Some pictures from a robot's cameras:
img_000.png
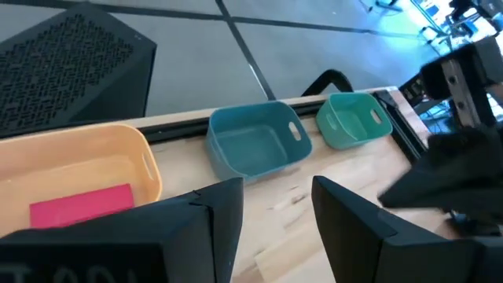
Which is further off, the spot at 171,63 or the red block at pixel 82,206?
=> The spot at 171,63.
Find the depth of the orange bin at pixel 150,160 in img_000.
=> 28.2 cm.
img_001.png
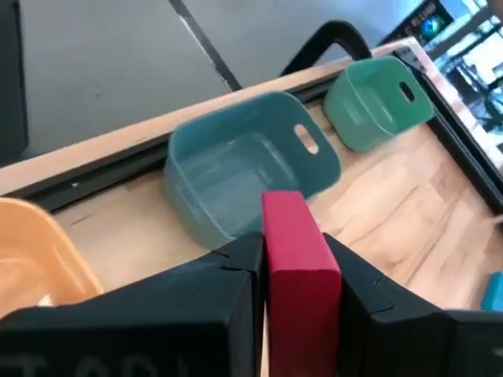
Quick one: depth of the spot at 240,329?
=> 4.7 cm.
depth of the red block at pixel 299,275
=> 7.1 cm.
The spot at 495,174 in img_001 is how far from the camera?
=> 58.5 cm.
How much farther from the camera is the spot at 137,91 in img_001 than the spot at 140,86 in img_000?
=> 46.4 cm.
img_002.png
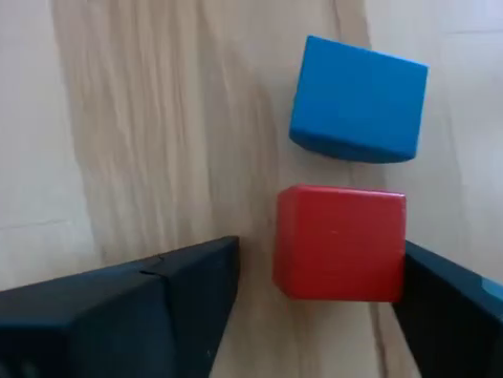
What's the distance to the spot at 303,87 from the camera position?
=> 9.8 cm.
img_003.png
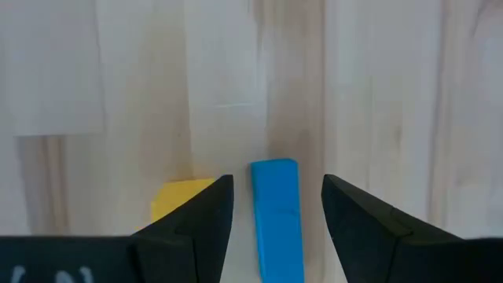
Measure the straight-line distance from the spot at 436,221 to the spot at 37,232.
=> 24.7 cm.
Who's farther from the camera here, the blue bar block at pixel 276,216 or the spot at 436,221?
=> The spot at 436,221.
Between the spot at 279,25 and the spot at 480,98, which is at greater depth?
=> The spot at 480,98.
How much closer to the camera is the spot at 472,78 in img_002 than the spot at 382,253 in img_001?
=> 26.0 cm.
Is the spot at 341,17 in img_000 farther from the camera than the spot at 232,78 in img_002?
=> Yes.
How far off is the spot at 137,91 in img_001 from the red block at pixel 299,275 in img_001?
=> 139.6 cm.
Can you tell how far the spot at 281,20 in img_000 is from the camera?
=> 241.6 cm.
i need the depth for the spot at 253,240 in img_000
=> 34.6 cm.
